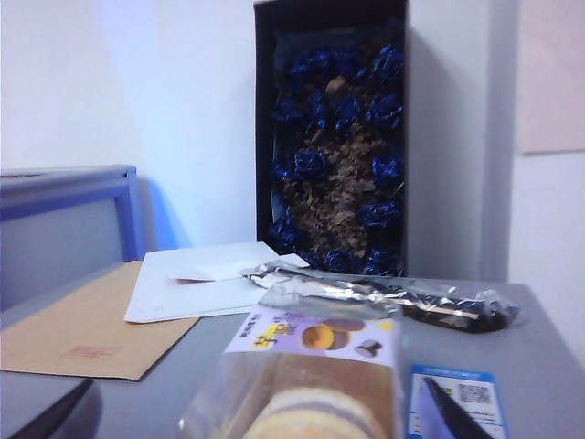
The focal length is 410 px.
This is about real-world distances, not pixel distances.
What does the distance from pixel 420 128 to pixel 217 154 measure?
0.35 metres

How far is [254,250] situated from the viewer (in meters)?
0.51

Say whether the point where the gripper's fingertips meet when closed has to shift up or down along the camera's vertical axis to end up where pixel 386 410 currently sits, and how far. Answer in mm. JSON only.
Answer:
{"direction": "down", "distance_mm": 27}

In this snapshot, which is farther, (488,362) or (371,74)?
(371,74)

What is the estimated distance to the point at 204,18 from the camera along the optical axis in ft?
2.33

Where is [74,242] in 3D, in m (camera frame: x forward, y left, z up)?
(0.636, 0.340, -0.038)

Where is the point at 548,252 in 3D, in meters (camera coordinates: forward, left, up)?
(0.467, -0.281, -0.039)

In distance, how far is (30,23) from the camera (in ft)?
2.61

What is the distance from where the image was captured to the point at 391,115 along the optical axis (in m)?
0.57

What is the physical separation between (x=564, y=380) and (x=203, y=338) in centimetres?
22.5

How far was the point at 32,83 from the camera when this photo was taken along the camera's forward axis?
82.2 centimetres

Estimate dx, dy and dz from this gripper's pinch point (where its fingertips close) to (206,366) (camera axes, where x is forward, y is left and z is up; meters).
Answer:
(0.164, 0.048, -0.055)

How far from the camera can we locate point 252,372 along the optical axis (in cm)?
14.9

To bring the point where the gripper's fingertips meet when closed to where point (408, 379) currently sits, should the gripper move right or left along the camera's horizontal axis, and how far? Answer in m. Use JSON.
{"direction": "right", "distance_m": 0.072}

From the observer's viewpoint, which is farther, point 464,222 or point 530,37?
point 464,222

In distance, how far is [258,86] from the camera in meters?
0.59

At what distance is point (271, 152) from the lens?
0.62m

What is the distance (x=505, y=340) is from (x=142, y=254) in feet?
2.15

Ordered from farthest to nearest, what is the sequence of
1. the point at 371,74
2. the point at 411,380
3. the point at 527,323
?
the point at 371,74 → the point at 527,323 → the point at 411,380

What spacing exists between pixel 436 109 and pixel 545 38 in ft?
0.73

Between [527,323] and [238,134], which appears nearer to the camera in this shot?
[527,323]

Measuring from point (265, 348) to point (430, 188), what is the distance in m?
0.58

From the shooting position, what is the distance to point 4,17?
809 millimetres

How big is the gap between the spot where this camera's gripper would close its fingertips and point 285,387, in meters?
0.05

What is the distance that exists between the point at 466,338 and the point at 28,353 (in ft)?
0.98

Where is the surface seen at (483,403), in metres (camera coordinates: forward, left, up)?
(0.215, -0.095, -0.096)

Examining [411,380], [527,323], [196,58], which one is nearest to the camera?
[411,380]
